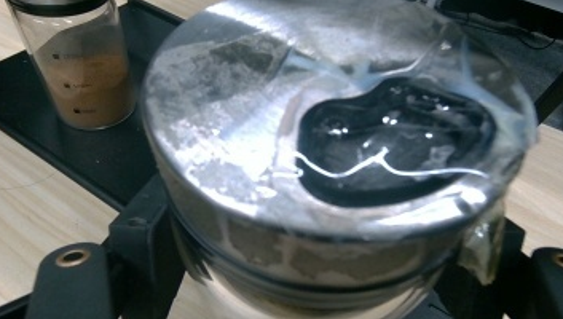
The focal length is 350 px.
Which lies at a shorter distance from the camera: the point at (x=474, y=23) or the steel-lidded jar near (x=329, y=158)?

The nearer one is the steel-lidded jar near (x=329, y=158).

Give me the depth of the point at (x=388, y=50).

It's roughly 2.7 in from the lens.

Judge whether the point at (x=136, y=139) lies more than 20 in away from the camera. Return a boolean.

False

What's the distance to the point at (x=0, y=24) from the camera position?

Looks like 13.8 in.

